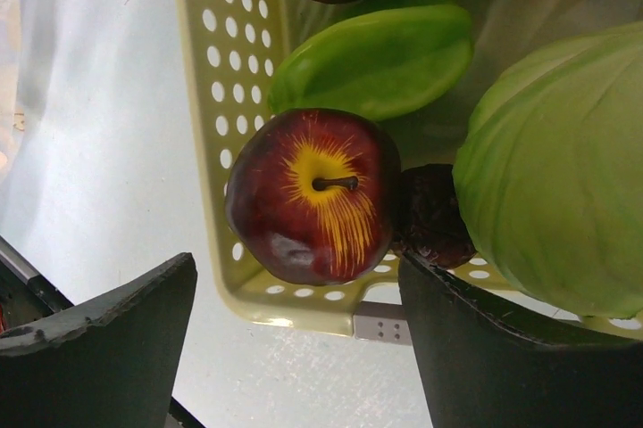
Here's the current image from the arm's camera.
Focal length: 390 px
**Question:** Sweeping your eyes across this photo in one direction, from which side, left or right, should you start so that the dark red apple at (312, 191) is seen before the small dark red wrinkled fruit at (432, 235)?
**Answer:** left

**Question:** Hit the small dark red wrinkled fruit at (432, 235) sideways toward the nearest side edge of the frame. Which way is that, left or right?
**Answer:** right

